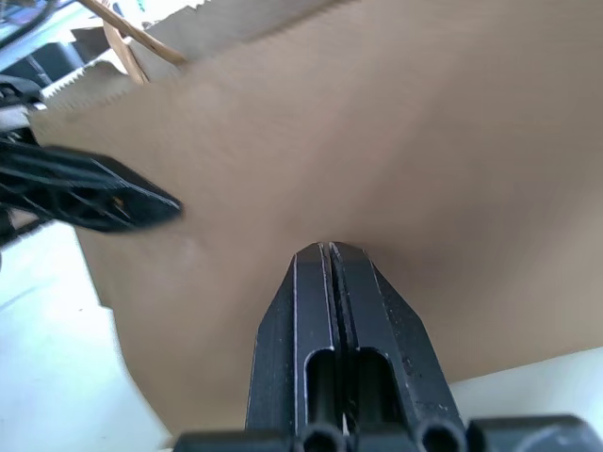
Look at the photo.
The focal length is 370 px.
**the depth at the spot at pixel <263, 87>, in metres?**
0.088 metres or so.

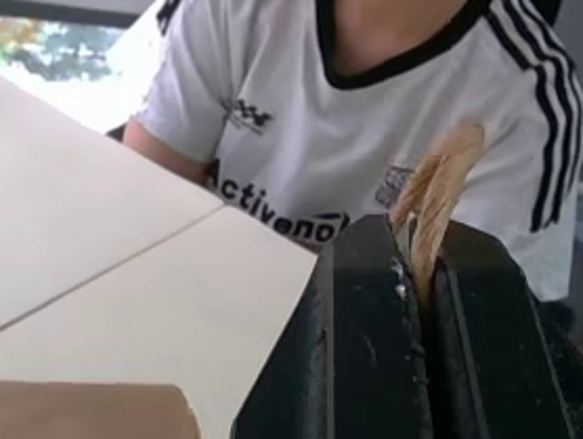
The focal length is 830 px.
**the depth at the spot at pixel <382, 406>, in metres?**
0.061 metres or so.

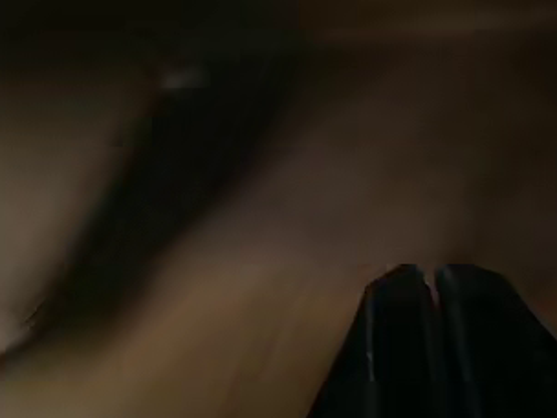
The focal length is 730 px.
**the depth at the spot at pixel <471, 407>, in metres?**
0.067 metres or so.

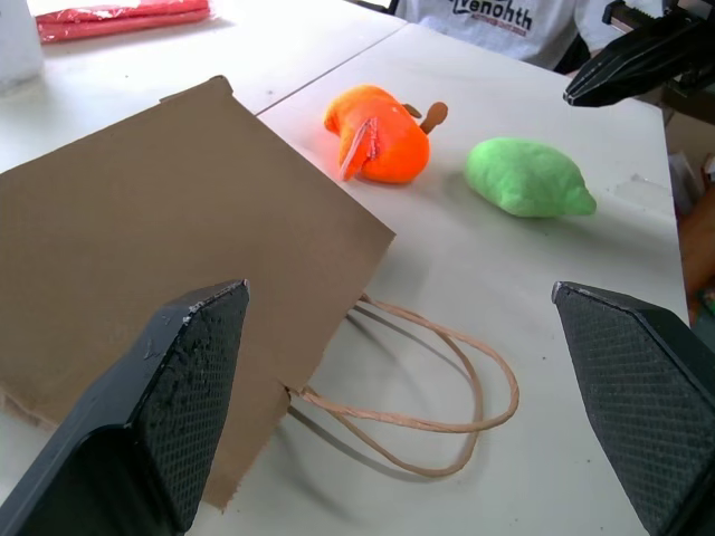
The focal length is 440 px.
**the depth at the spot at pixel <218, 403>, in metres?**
0.079 metres or so.

